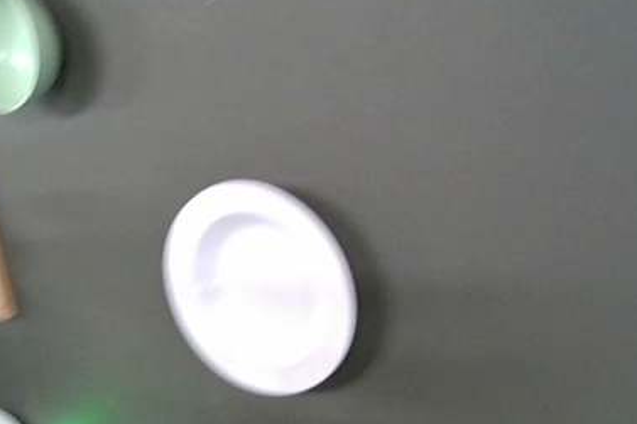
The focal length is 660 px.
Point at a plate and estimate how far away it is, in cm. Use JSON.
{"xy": [261, 284], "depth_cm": 66.8}
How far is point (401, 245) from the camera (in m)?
0.591
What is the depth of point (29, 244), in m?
0.844
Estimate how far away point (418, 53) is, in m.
0.533
